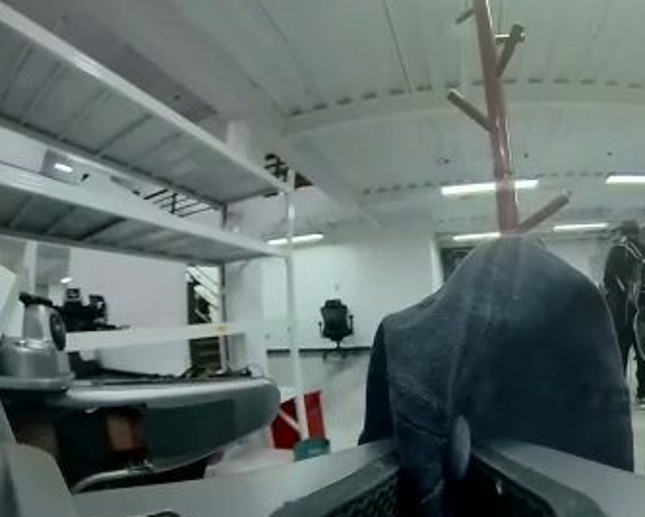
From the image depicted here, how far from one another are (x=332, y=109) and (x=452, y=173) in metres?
1.933

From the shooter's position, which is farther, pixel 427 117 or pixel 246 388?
pixel 427 117

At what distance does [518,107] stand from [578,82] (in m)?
0.603

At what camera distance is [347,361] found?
523.0cm

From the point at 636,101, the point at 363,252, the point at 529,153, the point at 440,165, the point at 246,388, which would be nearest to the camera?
the point at 246,388

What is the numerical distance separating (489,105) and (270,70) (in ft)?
7.670

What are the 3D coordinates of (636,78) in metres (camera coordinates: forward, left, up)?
(1.304, -2.343, 1.677)

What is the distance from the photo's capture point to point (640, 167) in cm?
227.5

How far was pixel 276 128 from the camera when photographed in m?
2.730

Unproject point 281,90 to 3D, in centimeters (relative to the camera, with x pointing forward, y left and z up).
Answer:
(248.3, 41.7, 141.3)

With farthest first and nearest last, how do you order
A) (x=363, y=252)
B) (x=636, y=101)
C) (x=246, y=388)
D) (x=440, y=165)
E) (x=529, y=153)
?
(x=363, y=252)
(x=440, y=165)
(x=529, y=153)
(x=636, y=101)
(x=246, y=388)

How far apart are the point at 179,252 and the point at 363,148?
7.631 ft

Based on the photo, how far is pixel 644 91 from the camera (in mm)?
1344

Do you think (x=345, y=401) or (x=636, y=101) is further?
(x=345, y=401)

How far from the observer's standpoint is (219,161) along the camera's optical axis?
5.170ft

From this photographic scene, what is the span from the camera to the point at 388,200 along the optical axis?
432.8 cm

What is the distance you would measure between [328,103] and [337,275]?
3.178m

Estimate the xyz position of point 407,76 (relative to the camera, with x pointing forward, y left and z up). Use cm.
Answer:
(215.3, -57.6, 149.3)

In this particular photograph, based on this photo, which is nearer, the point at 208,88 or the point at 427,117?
the point at 208,88

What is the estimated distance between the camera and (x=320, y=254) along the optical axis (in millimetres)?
5464

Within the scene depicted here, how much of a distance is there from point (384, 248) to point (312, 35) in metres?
3.591

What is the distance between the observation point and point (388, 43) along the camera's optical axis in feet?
6.120

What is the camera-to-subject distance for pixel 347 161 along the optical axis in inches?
144.00
